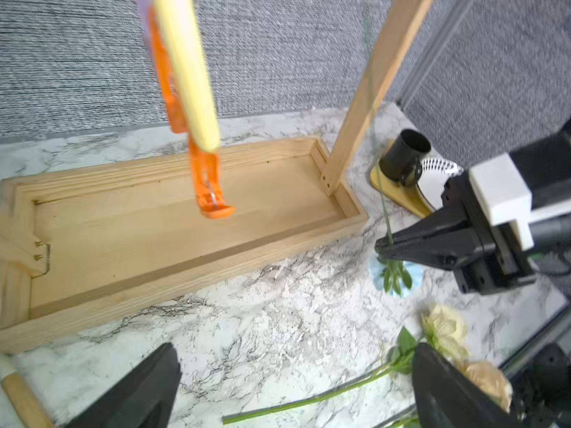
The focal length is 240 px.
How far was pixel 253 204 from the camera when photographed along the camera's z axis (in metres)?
0.484

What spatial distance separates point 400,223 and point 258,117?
432 mm

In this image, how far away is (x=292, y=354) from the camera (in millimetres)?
361

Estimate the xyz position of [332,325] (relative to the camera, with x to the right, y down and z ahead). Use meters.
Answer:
(0.079, 0.174, 0.395)

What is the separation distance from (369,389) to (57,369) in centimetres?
42.3

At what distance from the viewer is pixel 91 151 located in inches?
19.09

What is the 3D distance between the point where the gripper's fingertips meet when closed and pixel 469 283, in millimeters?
193

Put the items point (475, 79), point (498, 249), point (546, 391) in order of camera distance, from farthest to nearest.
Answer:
point (475, 79), point (546, 391), point (498, 249)

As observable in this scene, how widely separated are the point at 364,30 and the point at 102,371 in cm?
84.7

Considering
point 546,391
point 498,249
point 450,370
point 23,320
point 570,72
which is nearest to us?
point 450,370

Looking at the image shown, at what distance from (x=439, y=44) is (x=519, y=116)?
30.4 cm

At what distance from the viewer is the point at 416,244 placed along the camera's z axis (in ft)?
0.728

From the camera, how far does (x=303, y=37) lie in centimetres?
58.7

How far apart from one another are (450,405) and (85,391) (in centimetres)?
40.0

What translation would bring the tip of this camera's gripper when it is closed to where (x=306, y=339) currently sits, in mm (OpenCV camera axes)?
(32, 135, 282)

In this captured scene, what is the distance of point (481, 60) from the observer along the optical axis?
2.084ft

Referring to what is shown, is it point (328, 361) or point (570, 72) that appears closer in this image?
point (328, 361)

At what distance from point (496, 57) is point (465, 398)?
842mm

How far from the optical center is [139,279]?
1.215ft

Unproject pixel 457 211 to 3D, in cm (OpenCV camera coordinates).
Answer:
(15.1, -0.2, 20.7)

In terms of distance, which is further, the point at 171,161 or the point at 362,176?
the point at 362,176

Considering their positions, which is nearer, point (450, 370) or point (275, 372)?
point (450, 370)

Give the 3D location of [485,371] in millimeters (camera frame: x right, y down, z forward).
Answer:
(322, 238, 373)

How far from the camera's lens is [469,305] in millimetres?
466

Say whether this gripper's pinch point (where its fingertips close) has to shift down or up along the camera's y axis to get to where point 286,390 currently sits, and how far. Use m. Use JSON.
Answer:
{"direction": "down", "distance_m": 0.183}

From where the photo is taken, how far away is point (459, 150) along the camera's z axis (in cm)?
72.5

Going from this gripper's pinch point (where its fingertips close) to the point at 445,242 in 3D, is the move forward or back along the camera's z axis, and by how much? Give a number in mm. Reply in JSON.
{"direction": "forward", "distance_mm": 110}
